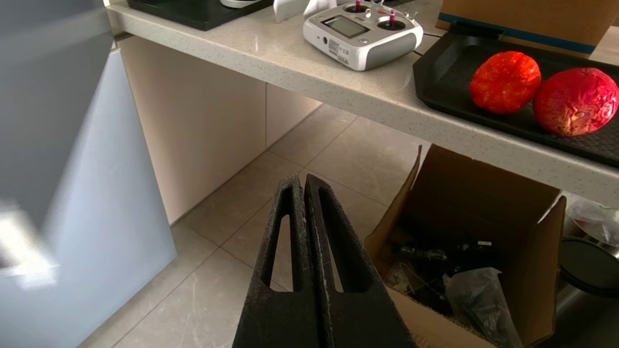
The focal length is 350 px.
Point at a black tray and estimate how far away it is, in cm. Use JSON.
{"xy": [449, 63], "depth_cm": 58.2}
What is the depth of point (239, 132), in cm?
140.0
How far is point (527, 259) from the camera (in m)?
1.05
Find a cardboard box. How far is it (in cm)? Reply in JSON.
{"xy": [466, 194], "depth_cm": 118.9}
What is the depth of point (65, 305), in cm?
91.9
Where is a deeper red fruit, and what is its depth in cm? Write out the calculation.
Pixel: (504, 85)
Opposite edges: (478, 68), (533, 96)
Apparent size = √((533 - 478)² + (96 - 68)²) = 62 px
True size ≈ 7.5 cm
Distance = focal length × true size / apparent size = 350 × 7.5 / 62 = 42.3 cm
